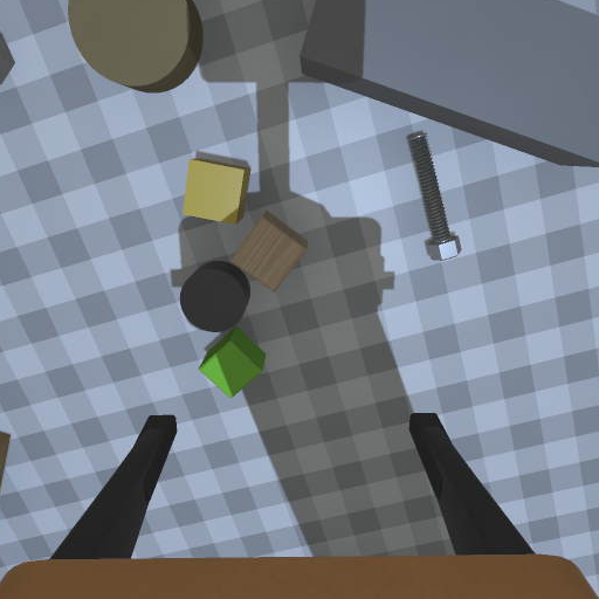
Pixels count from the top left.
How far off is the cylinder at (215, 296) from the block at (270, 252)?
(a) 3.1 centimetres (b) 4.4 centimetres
b
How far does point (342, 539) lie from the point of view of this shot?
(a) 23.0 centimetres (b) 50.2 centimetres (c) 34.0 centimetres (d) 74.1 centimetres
c
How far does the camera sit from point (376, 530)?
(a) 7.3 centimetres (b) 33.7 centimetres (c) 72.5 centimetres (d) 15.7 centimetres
b
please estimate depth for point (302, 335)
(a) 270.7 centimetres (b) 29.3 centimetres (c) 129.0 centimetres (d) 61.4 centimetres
b
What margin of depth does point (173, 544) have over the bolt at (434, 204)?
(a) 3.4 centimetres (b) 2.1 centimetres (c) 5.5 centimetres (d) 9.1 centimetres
d
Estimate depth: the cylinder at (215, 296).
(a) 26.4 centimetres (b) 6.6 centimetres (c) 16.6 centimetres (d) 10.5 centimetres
a
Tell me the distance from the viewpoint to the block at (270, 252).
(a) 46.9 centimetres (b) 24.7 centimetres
b
